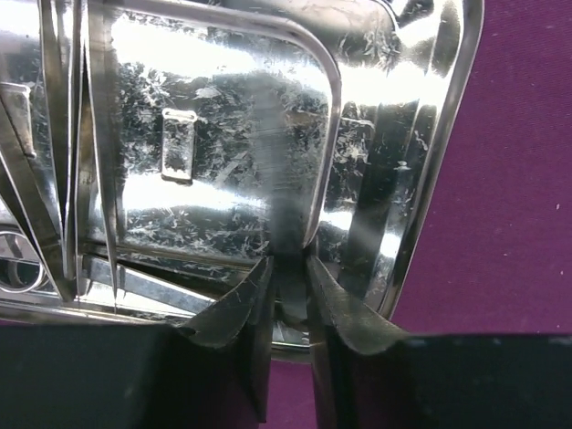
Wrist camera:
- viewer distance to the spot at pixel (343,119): 0.13 meters
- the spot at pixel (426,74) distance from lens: 0.12 meters
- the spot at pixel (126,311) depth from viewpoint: 0.16 meters
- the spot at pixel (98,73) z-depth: 0.12 meters
